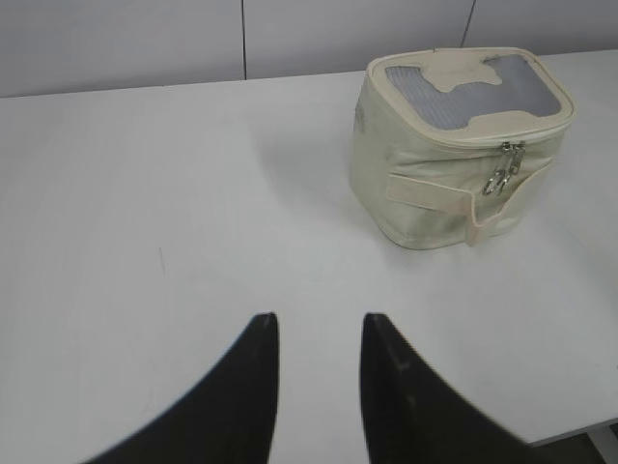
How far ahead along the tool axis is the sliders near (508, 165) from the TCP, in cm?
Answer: About 29.9 cm along the axis.
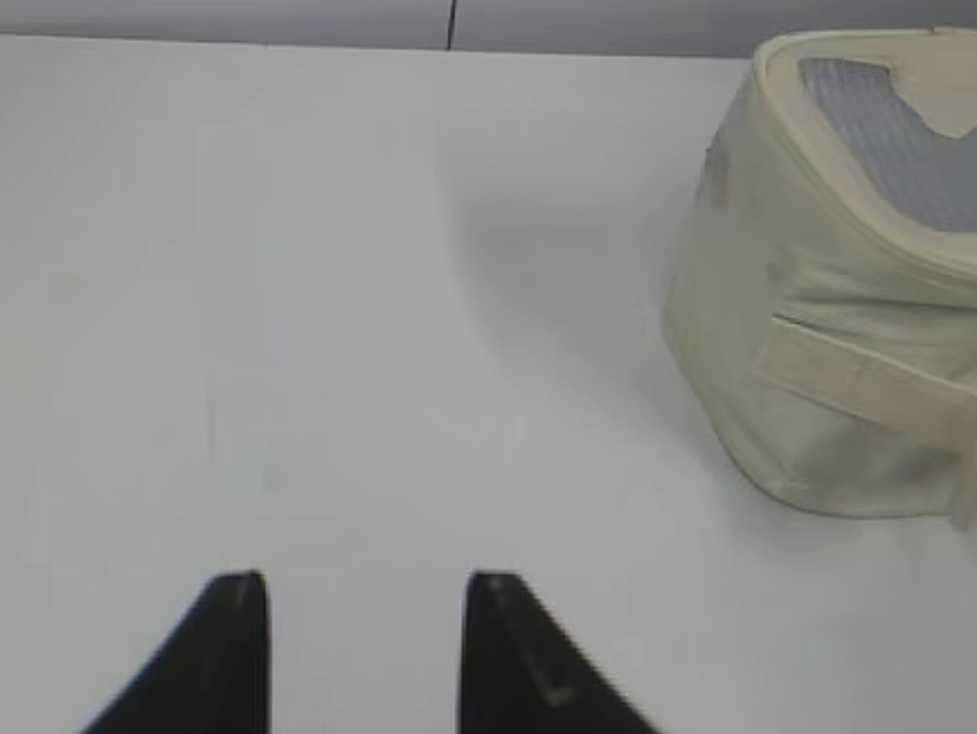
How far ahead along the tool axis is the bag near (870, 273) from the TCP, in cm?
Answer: About 24.9 cm along the axis.
